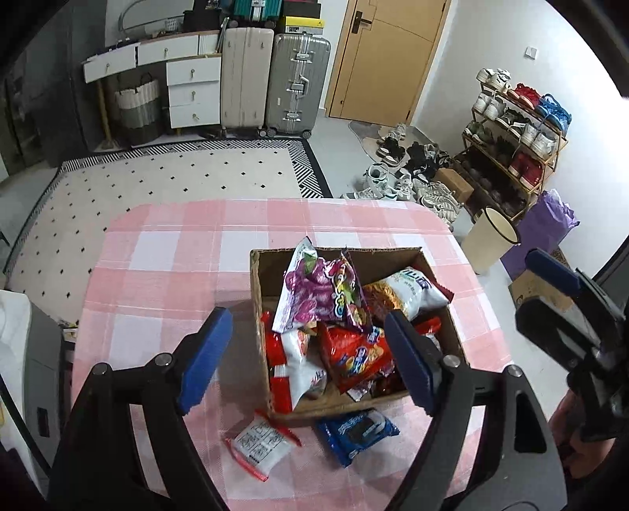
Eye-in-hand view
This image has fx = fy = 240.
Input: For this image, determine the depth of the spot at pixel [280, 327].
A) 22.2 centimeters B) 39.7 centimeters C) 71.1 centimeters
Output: A)
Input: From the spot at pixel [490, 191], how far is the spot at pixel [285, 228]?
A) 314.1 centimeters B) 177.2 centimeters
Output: B)
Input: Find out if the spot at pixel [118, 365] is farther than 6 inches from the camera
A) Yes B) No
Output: A)
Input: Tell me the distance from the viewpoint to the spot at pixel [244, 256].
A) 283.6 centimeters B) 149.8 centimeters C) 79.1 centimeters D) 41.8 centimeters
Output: D)
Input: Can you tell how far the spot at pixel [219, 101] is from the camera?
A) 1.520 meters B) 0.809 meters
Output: A)
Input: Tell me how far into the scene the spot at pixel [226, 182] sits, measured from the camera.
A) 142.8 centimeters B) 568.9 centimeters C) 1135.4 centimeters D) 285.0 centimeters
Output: A)
